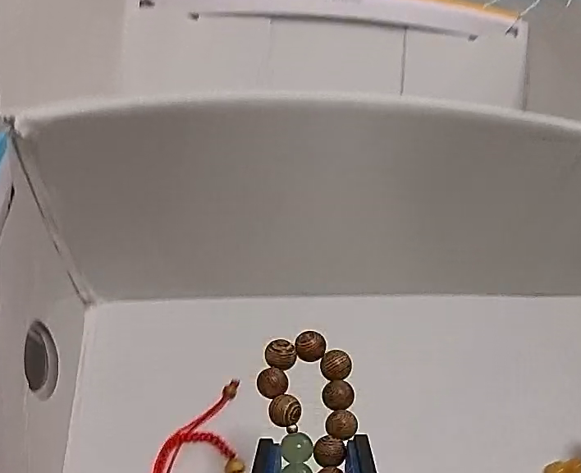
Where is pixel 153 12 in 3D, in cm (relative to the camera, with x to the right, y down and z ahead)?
(-11.0, -18.5, 37.3)

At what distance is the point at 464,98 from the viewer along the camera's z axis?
408 mm

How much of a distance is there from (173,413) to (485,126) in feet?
0.604

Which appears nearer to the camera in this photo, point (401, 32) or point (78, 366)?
point (78, 366)

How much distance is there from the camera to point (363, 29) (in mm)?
391

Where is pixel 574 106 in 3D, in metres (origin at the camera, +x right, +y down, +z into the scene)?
(0.213, -0.110, 0.337)

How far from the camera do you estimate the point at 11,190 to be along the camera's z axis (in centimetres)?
17.1

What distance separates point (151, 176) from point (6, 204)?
5.9cm

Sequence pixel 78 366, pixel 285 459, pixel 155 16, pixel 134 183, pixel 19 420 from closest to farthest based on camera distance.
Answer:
pixel 285 459, pixel 19 420, pixel 134 183, pixel 78 366, pixel 155 16

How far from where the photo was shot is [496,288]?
0.268 meters

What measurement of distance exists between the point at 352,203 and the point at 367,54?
22.7 centimetres

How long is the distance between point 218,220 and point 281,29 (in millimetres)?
231

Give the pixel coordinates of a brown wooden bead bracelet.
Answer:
(319, 406)

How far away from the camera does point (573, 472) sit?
0.200 meters

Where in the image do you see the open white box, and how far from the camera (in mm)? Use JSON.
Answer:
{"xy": [331, 208], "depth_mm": 220}

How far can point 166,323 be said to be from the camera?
0.818 ft

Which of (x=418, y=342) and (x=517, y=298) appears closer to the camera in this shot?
(x=418, y=342)

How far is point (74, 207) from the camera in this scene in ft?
0.672

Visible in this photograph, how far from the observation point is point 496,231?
234 mm
